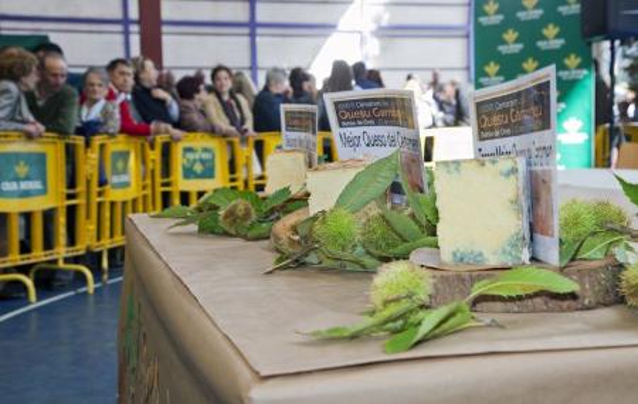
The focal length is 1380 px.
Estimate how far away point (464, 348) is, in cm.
141.8
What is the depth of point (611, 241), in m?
1.65
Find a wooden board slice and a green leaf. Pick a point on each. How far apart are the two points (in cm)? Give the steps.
Wooden board slice: pixel (579, 272), depth ≈ 159.2 cm
Green leaf: pixel (523, 284), depth ≈ 153.6 cm
Offset in the image plane ≈ 7.3 cm
Depth offset = 159.2 − 153.6 = 5.6 cm
Distance = √(offset in the image plane² + depth offset²) = √(7.3² + 5.6²) = 9.2 cm
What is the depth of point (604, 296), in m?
1.61
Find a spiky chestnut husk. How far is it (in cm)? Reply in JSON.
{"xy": [400, 284], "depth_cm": 151.7}
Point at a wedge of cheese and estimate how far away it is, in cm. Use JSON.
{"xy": [484, 211], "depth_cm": 160.6}
